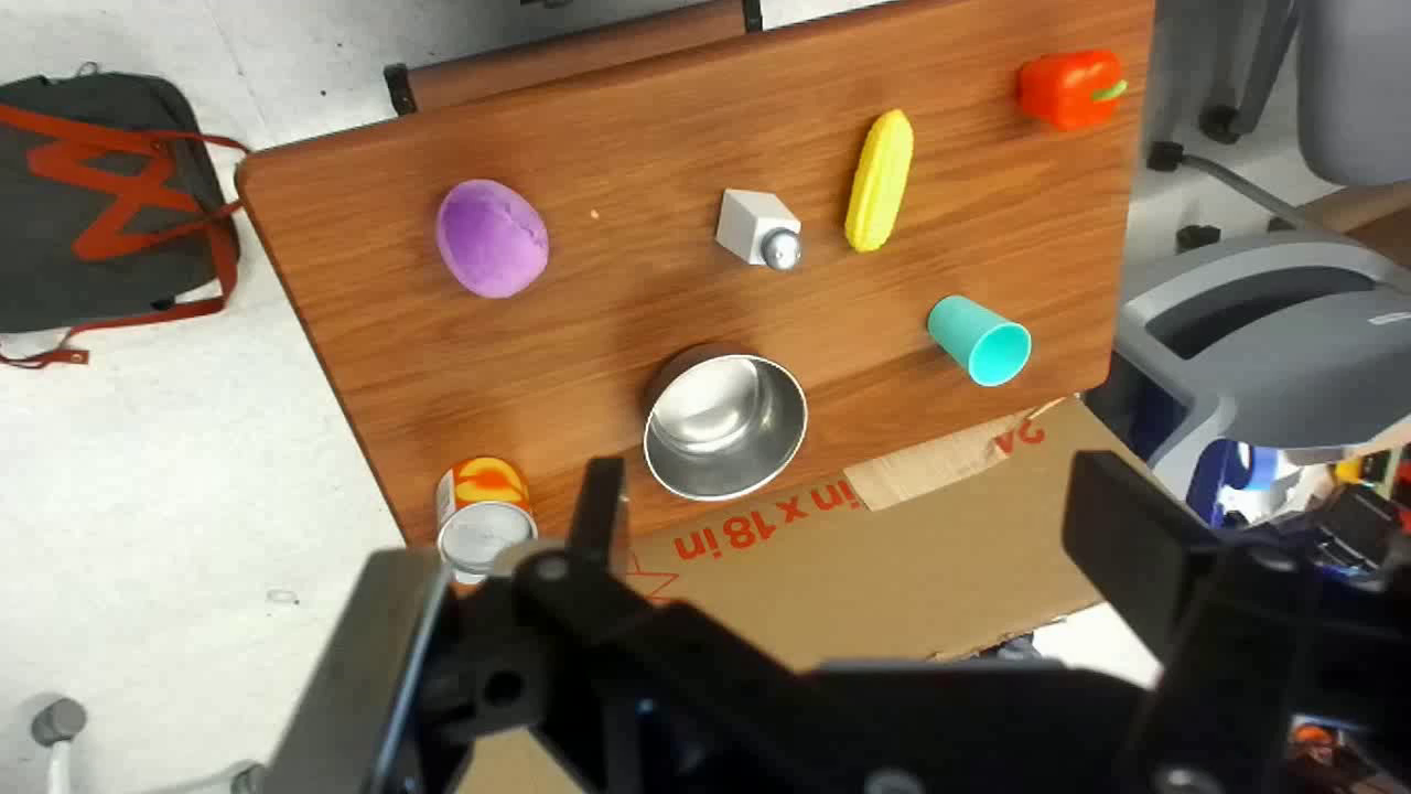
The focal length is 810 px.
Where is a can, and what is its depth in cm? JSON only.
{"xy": [482, 494], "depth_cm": 53.6}
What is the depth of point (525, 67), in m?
0.76
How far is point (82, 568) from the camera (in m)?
1.26
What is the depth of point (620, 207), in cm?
50.3
